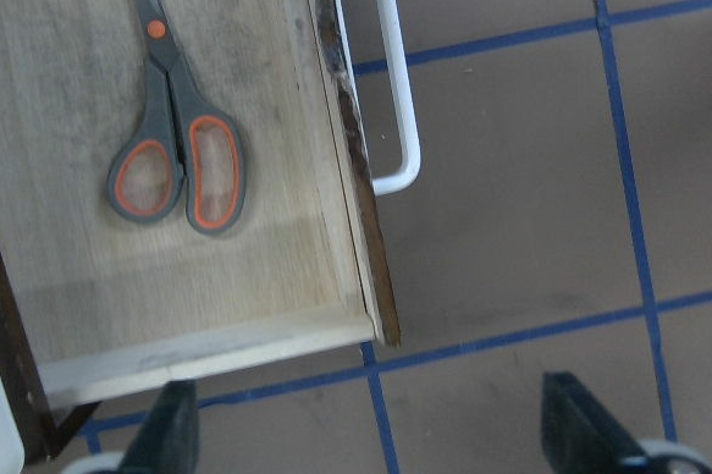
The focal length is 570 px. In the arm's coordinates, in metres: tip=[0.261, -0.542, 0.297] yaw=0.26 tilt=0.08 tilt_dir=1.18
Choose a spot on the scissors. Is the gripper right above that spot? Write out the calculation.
Scissors: pixel (187, 138)
Going straight down, the gripper lands at: (332, 270)
Offset right in the image ≈ -0.081 m
Offset up in the image ≈ 0.078 m
Image right, in the arm's axes = (cos(yaw), sin(yaw)) = (cos(0.26), sin(0.26)) = (0.966, 0.257)
Image up, in the arm's axes = (-sin(yaw), cos(yaw)) = (-0.257, 0.966)
Move = offset right × image right + offset up × image up = -0.081 × (0.966, 0.257) + 0.078 × (-0.257, 0.966) = (-0.098, 0.055) m
Goal = tip + move = (0.261, -0.542) + (-0.098, 0.055) = (0.163, -0.487) m
Length of the move = √((-0.098)² + 0.055²) = 0.112 m
Lined up (within 0.02 m)? 0.112 ≥ 0.02, so no
